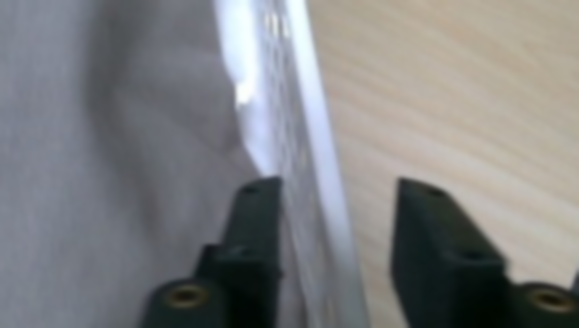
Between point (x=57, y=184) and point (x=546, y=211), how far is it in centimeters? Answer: 18.9 centimetres
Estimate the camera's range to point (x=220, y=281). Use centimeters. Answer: 7.5 centimetres
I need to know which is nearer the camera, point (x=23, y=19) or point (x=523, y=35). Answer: point (x=23, y=19)
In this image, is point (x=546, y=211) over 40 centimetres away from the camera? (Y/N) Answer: N
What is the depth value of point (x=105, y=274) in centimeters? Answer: 16.5 centimetres
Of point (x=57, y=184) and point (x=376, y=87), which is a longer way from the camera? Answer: point (x=376, y=87)
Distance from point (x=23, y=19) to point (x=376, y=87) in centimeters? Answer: 14.3 centimetres
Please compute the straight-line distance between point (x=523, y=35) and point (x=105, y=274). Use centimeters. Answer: 21.1 centimetres
